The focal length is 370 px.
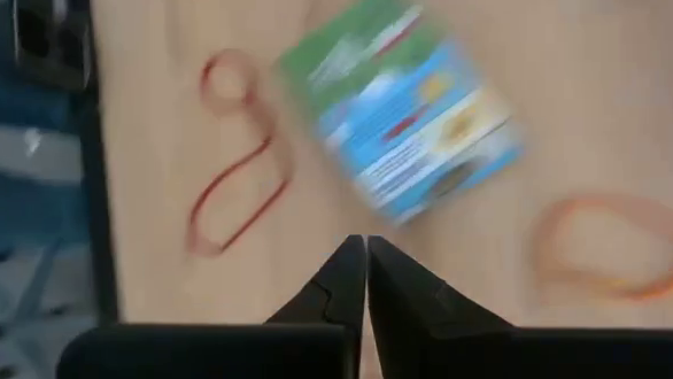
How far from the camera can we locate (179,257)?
0.232m

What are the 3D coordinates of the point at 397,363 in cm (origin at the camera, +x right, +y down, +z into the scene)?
(1.2, 3.3, 7.1)

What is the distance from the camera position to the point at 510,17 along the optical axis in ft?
0.641

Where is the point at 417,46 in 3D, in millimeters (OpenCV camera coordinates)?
(39, -69, 179)

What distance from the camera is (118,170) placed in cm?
24.5

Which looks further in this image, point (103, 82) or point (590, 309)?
point (103, 82)

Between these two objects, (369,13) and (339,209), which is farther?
(339,209)

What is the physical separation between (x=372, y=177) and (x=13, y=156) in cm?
25.3

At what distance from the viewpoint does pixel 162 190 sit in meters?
0.237

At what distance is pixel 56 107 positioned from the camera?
249 millimetres

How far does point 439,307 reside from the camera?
0.212 feet

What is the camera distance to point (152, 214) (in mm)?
238

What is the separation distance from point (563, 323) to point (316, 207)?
13.9 cm

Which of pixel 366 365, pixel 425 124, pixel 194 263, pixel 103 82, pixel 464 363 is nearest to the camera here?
pixel 464 363

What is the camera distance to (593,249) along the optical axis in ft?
0.598

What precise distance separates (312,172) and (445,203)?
0.075 m

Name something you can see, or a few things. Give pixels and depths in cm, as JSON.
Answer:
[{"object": "small green printed cardboard box", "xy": [397, 113], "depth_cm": 18.0}]

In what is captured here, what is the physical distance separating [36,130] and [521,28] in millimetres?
313
